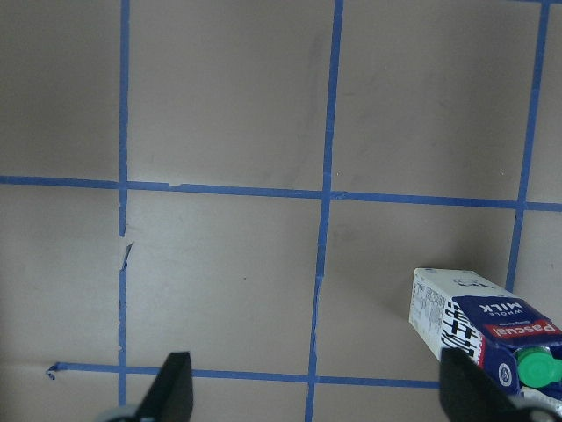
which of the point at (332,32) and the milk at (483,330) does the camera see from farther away point at (332,32)
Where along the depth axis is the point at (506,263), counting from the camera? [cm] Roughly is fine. 51
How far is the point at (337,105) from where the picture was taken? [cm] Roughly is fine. 48
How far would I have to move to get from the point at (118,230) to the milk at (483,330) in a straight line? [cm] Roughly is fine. 41
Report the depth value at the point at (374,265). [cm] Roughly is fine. 51
